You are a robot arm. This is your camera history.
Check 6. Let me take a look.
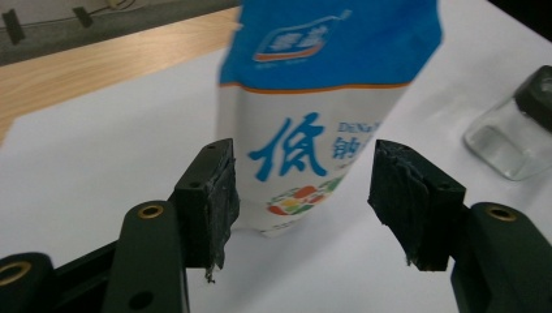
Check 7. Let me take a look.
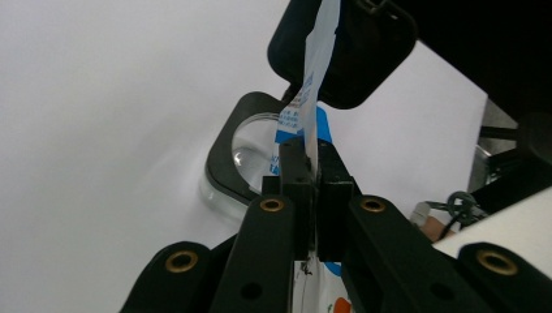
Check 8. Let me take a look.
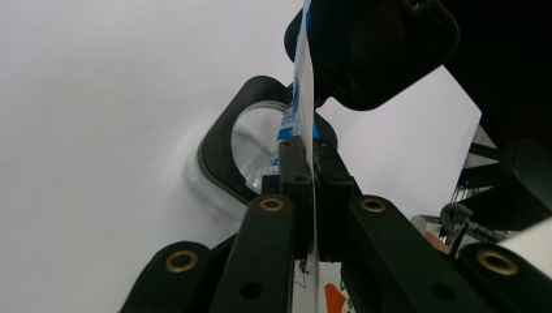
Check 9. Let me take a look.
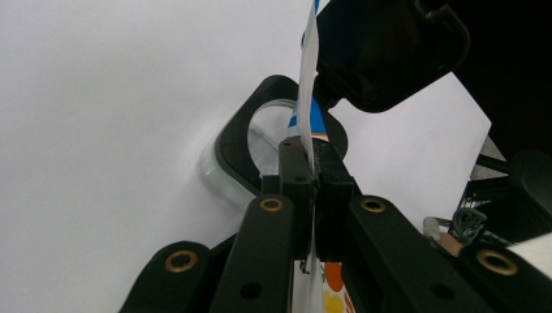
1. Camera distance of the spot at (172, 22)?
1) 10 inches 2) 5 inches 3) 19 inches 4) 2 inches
1) 10 inches
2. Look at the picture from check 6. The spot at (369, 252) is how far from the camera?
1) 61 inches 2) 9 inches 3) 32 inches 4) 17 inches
2) 9 inches
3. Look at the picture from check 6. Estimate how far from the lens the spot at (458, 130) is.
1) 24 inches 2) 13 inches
2) 13 inches
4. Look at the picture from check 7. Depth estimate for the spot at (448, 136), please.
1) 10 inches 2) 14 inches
2) 14 inches
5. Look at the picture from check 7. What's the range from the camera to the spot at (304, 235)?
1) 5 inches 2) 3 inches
2) 3 inches
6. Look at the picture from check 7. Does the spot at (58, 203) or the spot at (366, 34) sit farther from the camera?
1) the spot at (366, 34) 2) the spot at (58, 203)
2) the spot at (58, 203)
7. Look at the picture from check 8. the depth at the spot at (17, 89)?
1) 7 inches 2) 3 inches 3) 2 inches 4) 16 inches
1) 7 inches
